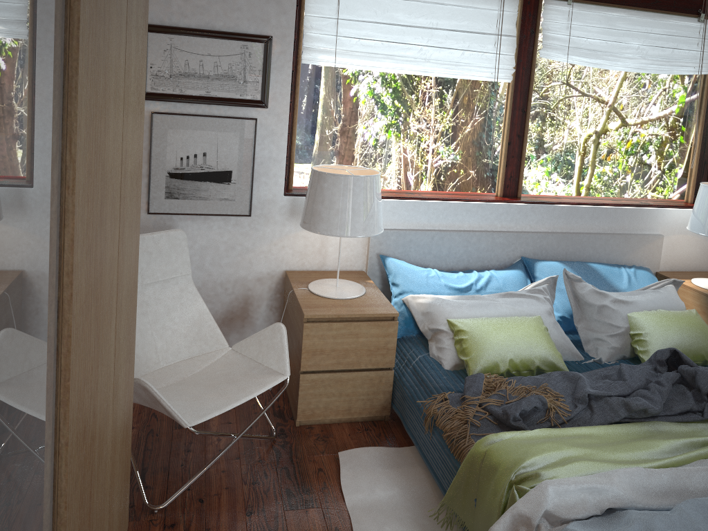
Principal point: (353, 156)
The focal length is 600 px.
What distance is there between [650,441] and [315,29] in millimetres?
2312

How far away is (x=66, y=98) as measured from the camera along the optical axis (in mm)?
696

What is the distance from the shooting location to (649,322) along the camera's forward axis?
9.49 feet

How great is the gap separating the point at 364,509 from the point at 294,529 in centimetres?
26

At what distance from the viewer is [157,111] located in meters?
2.93

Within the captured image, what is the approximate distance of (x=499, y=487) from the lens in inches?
72.6

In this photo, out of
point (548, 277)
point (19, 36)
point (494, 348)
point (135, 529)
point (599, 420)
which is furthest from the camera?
point (548, 277)

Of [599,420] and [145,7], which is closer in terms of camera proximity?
[145,7]

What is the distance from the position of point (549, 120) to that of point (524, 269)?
2.95ft

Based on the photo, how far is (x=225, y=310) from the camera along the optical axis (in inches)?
123

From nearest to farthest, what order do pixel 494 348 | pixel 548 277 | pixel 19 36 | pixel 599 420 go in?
pixel 19 36 → pixel 599 420 → pixel 494 348 → pixel 548 277

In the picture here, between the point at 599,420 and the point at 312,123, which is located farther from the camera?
the point at 312,123

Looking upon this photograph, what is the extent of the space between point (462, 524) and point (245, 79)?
2.08 metres

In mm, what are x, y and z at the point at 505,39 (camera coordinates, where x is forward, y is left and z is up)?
(3434, -864, 662)

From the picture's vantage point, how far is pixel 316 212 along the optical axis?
2745 mm

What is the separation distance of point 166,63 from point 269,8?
22.5 inches

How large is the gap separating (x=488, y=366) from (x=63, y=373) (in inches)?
83.4

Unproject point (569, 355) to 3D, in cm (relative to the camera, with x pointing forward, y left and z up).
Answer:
(282, -101, -93)

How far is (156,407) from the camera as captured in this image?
207cm

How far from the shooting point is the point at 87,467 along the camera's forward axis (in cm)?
92

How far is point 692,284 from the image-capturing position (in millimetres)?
3500

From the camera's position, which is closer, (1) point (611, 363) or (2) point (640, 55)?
(1) point (611, 363)

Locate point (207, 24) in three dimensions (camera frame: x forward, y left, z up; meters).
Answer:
(2.93, 0.71, 0.64)
